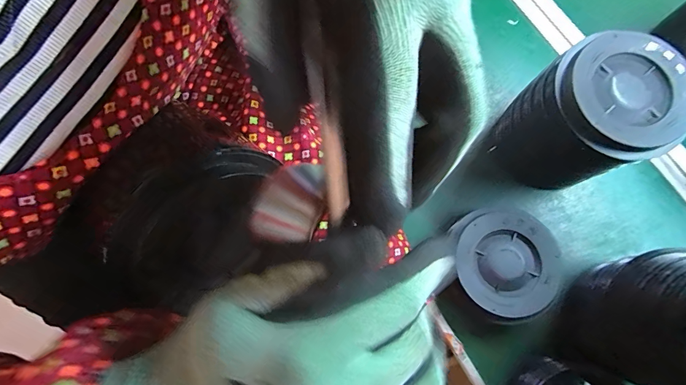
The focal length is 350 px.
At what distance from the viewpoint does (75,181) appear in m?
0.203

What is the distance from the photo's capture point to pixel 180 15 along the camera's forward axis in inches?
8.69

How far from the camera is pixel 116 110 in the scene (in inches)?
8.11

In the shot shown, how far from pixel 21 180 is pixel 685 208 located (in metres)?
0.631

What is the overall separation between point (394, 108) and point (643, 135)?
12.26 inches

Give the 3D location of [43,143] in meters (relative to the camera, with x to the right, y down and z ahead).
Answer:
(-0.159, -0.026, 0.186)

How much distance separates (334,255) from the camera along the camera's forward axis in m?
0.122

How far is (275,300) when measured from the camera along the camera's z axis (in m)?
0.136

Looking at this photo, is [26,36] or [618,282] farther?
[618,282]

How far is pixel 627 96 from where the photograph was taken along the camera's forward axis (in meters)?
0.315

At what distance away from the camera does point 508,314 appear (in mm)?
351

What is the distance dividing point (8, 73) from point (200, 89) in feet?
0.565

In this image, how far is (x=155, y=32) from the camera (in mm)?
209

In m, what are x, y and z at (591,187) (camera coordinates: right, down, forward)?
(0.305, -0.006, 0.430)

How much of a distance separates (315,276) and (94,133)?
164mm

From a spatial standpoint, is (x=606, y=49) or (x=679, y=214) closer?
(x=606, y=49)

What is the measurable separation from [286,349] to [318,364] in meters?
0.012

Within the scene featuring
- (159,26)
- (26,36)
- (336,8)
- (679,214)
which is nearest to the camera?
(336,8)

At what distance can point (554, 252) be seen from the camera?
0.370 metres

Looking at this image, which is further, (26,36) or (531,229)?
(531,229)

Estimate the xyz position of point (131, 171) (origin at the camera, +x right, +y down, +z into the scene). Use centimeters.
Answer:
(-13.1, -1.3, 21.7)

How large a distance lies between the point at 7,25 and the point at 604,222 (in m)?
0.549

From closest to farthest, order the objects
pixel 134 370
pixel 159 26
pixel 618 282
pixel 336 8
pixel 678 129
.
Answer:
pixel 336 8, pixel 134 370, pixel 159 26, pixel 678 129, pixel 618 282
